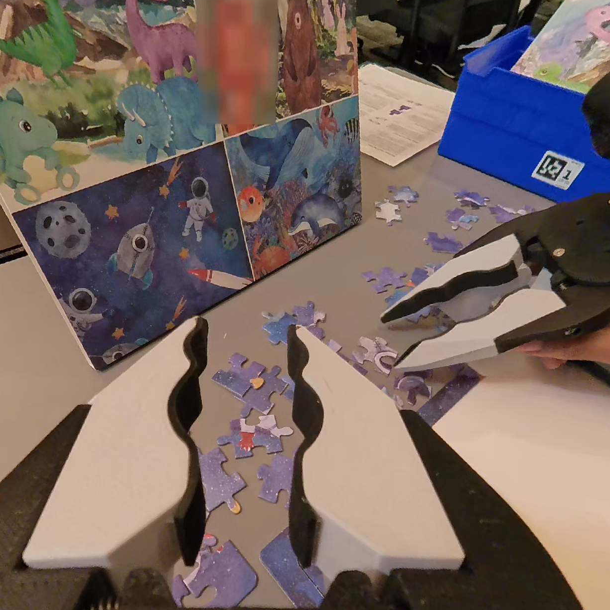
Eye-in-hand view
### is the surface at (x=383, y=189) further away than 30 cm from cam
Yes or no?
yes

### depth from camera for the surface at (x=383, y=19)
~227.9 cm

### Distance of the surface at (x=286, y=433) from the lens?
~25.5 cm

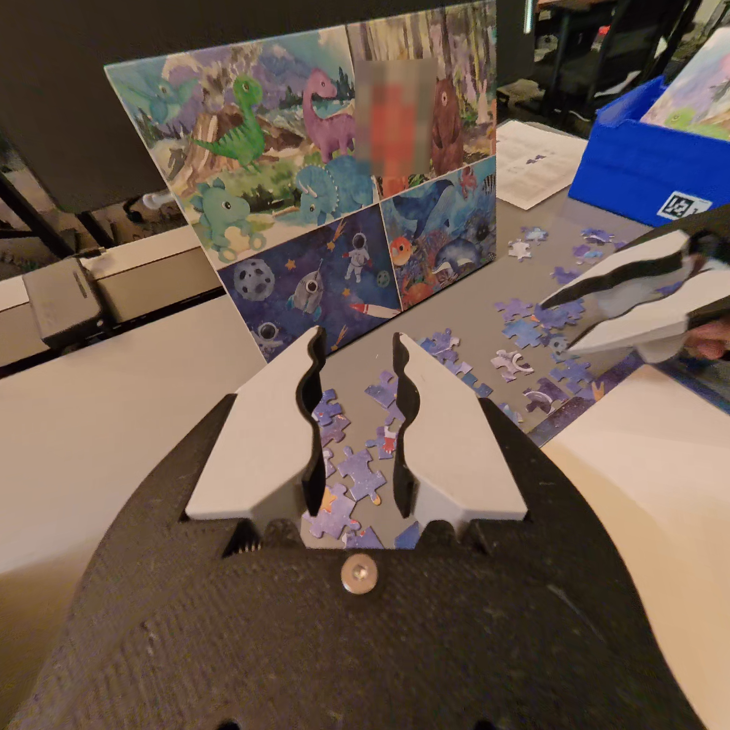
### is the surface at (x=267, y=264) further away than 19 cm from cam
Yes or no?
yes

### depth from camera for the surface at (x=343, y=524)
~21.7 cm

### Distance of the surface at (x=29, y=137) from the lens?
~17.1 cm

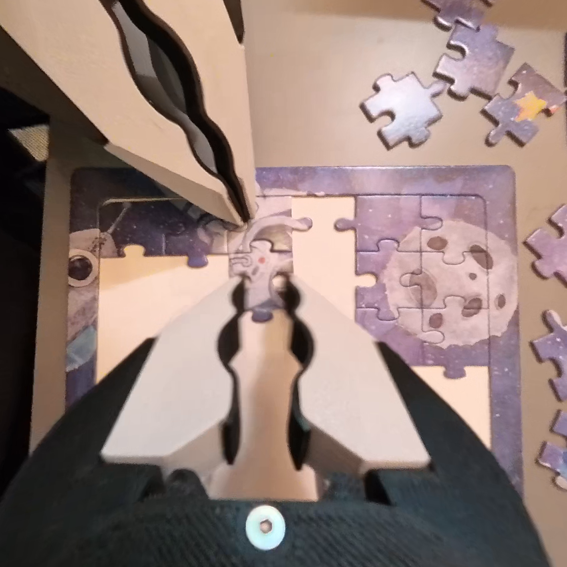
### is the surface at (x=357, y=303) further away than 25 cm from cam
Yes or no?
no

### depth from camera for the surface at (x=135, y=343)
~15.0 cm

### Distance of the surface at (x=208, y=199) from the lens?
~13.5 cm

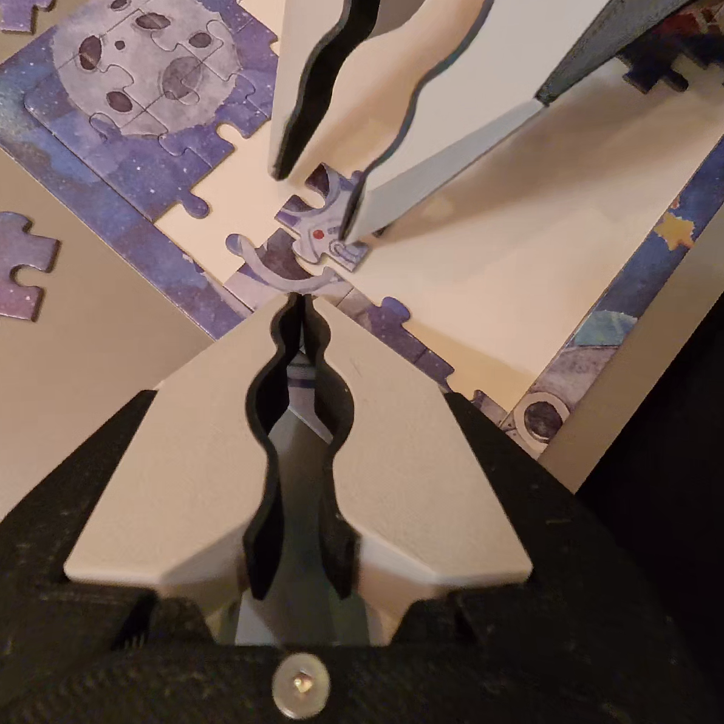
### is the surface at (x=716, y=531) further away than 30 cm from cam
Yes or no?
no

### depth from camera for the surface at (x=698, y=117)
~19.9 cm

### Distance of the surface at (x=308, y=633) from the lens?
~13.5 cm

